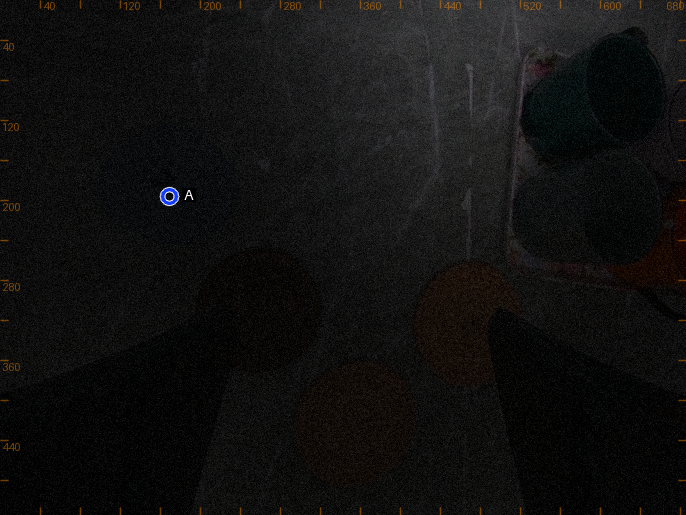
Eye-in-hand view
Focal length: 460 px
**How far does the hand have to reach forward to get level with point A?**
0.157 m

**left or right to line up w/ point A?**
Left

